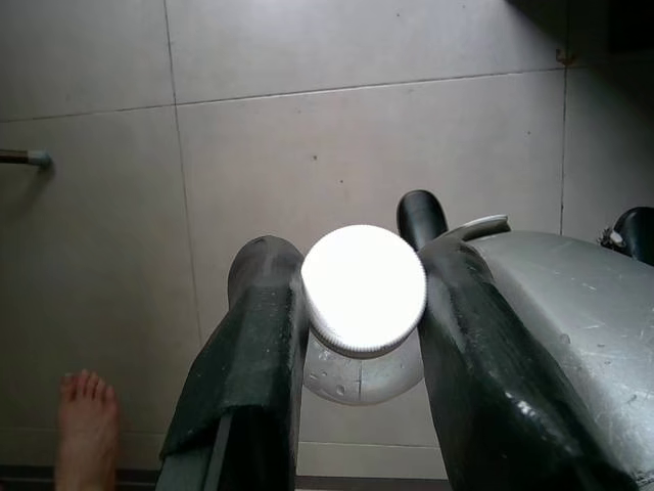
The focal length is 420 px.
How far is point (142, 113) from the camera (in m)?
0.678
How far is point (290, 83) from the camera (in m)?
0.636
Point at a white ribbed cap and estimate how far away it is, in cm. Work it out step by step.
Position in the image: (364, 281)
Edges: (353, 226), (378, 354)
Size in the image = √((378 - 353)² + (354 - 226)²) = 130 px
True size ≈ 2.9 cm
Depth = focal length × true size / size in the image = 420 × 2.9 / 130 = 9.4 cm
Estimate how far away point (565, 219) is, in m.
0.611
